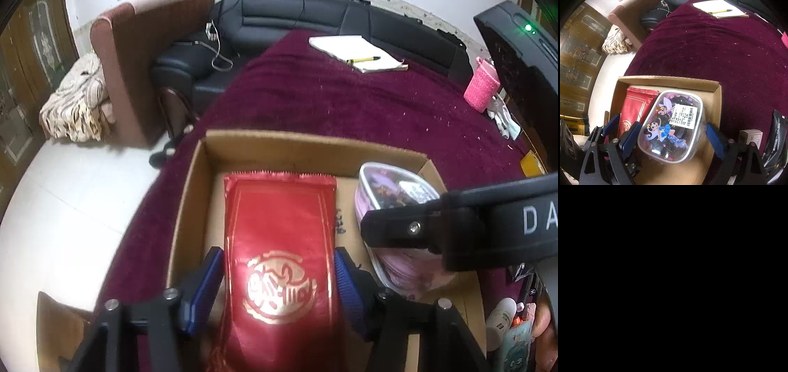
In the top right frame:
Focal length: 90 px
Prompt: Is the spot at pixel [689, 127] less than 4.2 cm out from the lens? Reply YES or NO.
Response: NO

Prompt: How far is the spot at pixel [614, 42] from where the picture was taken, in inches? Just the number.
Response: 45.2

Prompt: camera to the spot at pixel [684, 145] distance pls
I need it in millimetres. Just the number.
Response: 97

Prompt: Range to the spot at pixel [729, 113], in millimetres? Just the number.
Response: 129

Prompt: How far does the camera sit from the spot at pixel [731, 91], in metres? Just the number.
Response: 0.134

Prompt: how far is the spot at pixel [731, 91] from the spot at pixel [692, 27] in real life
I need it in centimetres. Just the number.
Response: 20.1

